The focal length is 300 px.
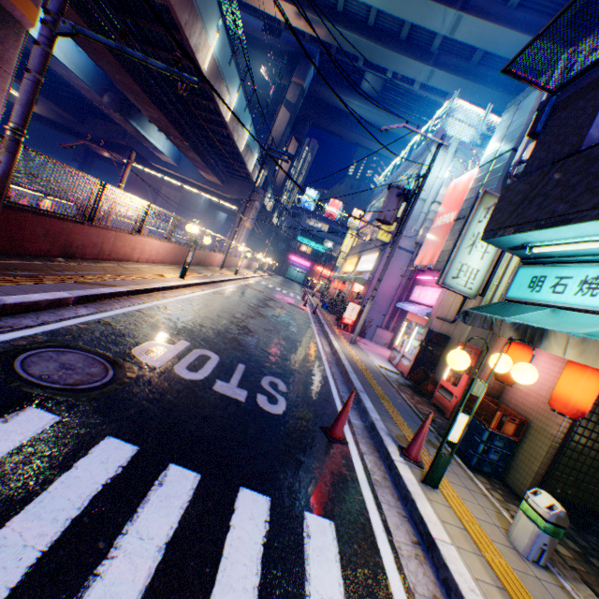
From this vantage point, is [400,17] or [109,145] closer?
[400,17]

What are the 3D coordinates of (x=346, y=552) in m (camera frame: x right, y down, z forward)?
(0.45, 2.43, 2.87)

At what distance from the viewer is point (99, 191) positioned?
797cm

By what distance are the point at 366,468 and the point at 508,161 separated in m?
12.6

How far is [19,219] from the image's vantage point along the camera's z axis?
618 cm

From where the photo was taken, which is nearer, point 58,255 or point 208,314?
point 58,255

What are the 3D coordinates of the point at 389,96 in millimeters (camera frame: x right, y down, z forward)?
(10969, -24610, 36375)

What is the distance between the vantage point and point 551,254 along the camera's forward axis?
5473mm

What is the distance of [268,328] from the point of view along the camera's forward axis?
35.3ft

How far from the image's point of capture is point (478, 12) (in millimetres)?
20797

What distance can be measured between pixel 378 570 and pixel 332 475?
119 cm

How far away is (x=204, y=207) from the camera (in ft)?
152

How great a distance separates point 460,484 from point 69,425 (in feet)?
17.8

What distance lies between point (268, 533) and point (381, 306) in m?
16.2

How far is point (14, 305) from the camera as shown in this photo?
4508mm

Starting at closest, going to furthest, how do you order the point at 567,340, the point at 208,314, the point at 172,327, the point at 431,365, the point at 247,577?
the point at 247,577 < the point at 567,340 < the point at 172,327 < the point at 208,314 < the point at 431,365

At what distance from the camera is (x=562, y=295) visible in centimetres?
506

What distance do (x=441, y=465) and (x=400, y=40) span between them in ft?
112

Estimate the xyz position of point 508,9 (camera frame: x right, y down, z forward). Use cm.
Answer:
(1439, -1993, 2061)

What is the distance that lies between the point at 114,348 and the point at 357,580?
4463 millimetres

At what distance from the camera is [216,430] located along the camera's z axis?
3863 mm

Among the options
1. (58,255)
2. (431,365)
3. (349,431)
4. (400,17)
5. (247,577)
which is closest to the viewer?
(247,577)

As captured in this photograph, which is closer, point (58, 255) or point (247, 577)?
point (247, 577)
